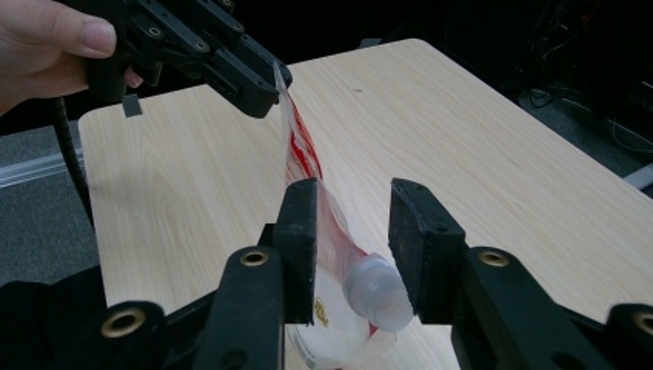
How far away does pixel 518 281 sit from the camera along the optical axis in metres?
0.06

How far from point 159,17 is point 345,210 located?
0.836ft

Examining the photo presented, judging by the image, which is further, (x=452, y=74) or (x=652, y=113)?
(x=652, y=113)

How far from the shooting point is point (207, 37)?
8.27 inches

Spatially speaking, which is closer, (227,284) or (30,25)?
(227,284)

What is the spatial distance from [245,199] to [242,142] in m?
0.09

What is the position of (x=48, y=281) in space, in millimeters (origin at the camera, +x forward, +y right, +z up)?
(881, -737, -257)

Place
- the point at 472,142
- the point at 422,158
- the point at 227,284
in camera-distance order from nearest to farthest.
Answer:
the point at 227,284, the point at 422,158, the point at 472,142

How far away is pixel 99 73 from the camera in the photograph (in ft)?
0.75

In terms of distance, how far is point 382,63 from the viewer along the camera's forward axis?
0.57m

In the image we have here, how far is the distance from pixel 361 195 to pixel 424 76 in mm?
287

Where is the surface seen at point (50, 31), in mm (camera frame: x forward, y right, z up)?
(170, -141, 78)

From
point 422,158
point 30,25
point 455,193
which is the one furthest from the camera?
point 422,158

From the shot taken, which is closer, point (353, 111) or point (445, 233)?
point (445, 233)

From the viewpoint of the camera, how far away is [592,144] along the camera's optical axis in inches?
57.88

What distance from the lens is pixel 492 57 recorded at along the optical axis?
1417 millimetres

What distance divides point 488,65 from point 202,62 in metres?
1.55

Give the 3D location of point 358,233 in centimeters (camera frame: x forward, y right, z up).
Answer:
(35.3, 3.4, -5.1)

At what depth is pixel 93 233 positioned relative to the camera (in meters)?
0.97

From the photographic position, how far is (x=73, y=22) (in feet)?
0.54

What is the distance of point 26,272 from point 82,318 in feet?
2.54

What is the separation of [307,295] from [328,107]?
1.421 feet

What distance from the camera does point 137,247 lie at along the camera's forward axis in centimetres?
32.2
